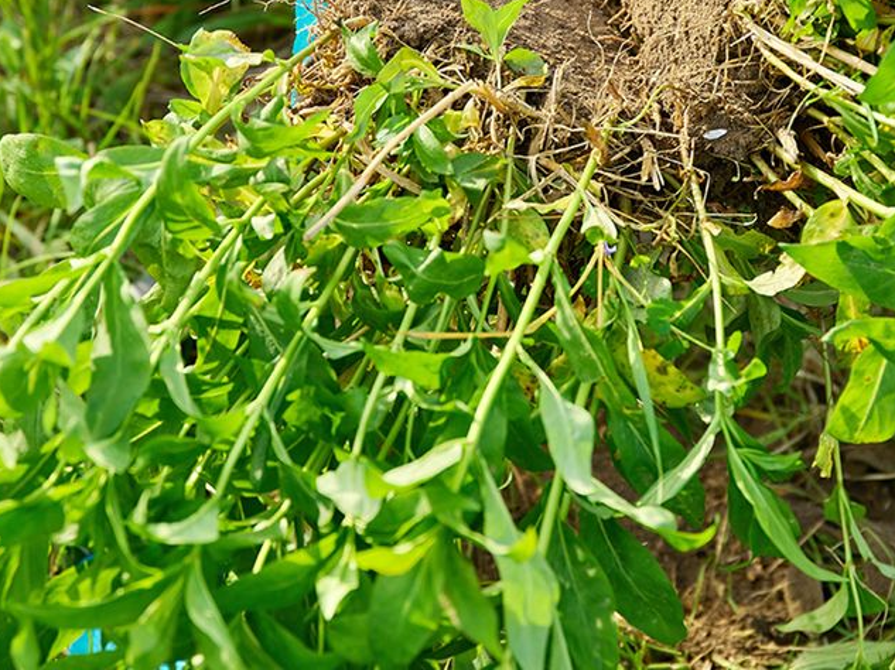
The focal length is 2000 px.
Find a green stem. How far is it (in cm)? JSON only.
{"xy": [528, 307], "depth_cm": 106.2}
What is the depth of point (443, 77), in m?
1.223
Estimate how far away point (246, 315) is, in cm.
108.1
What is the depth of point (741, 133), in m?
1.224
